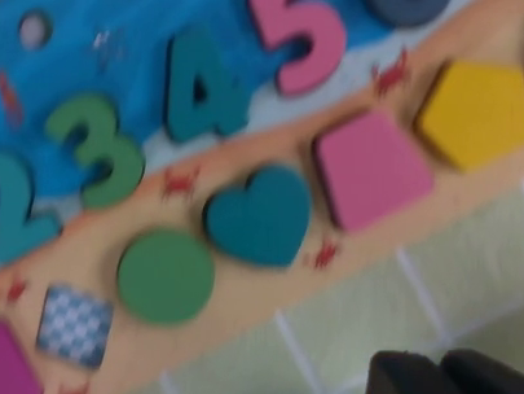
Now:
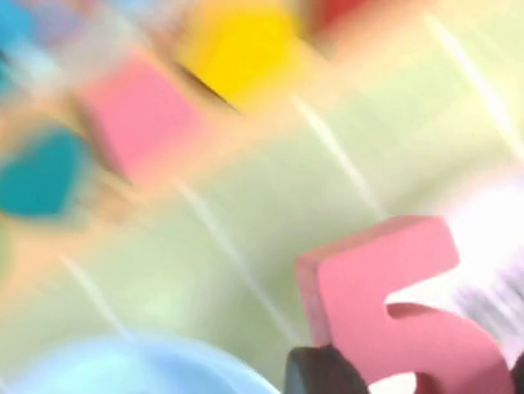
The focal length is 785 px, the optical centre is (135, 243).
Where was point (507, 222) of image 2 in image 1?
out of view
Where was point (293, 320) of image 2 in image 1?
out of view
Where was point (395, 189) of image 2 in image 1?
out of view
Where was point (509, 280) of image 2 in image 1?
out of view
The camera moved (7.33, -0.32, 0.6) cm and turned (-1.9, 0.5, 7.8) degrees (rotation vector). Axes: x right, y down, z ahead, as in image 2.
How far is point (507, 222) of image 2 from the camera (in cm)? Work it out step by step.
Same point in image 1: out of view, so can't triangulate
Estimated depth ≈ 26.8 cm
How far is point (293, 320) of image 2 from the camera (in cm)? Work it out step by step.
Same point in image 1: out of view, so can't triangulate
Estimated depth ≈ 27.9 cm
